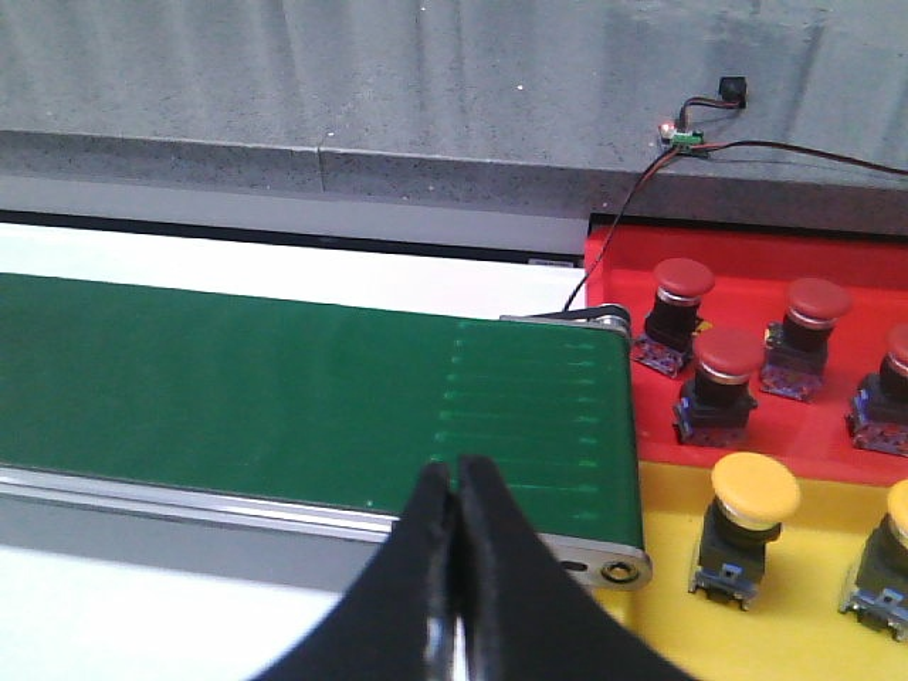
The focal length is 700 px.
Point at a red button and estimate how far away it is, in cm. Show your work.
Position in the image: (685, 277)
Opposite edges: (656, 278), (714, 278)
Apparent span = 714 − 656 = 58 px
Physical span ≈ 3.6 cm
Depth = focal length × physical span ÷ apparent span = 700 × 3.6 ÷ 58 = 43.4 cm
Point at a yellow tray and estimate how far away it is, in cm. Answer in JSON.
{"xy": [792, 634], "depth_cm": 33.9}
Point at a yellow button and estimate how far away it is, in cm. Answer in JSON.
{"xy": [752, 483], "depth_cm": 31.5}
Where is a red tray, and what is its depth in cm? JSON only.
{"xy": [755, 266], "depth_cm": 56.6}
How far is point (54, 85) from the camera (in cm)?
65.5
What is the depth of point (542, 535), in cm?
30.4
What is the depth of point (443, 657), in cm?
6.4
